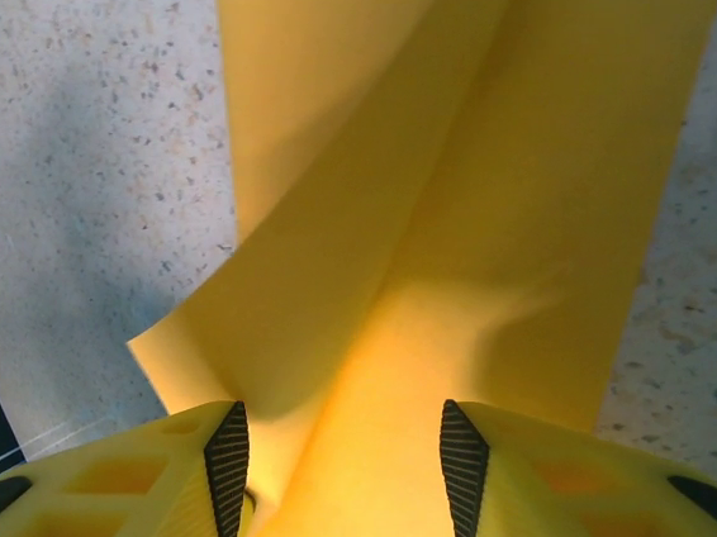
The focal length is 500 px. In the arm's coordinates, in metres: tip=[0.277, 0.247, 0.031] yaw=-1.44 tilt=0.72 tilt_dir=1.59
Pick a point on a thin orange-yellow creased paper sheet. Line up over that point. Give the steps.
Thin orange-yellow creased paper sheet: pixel (452, 141)
Spot straight below the gripper: (404, 376)
Error right in the picture ≈ 0.007 m
Error up in the picture ≈ 0.051 m
Picture right, in the arm's axes = (cos(yaw), sin(yaw)) = (cos(-1.44), sin(-1.44)) = (0.130, -0.991)
Picture up, in the arm's axes = (-sin(yaw), cos(yaw)) = (0.991, 0.130)
Move = error right × picture right + error up × picture up = 0.007 × (0.130, -0.991) + 0.051 × (0.991, 0.130) = (0.051, 0.000) m
New position = tip + move = (0.277, 0.247) + (0.051, 0.000) = (0.328, 0.247) m
Distance to move = √(0.051² + 0.000²) = 0.051 m
Lined up to begin with (within 0.02 m)? 0.051 ≥ 0.02, so no
